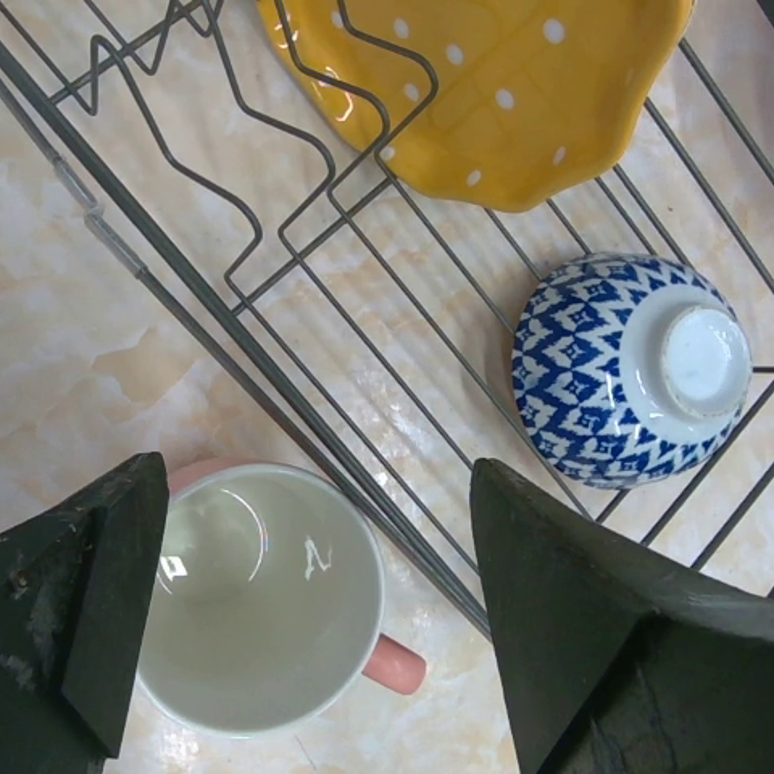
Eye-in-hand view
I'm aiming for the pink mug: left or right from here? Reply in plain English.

Pretty sure it's left.

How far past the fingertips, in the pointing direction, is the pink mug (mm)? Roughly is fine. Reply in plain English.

Still 35mm.

